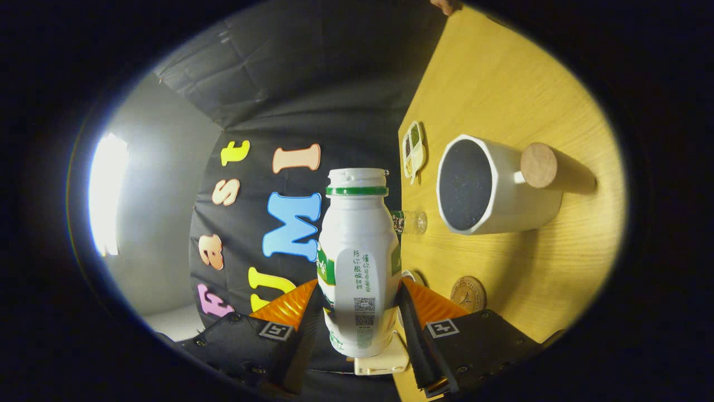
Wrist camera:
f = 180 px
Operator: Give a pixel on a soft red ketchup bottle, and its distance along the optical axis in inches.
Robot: The camera can't see the soft red ketchup bottle from here.
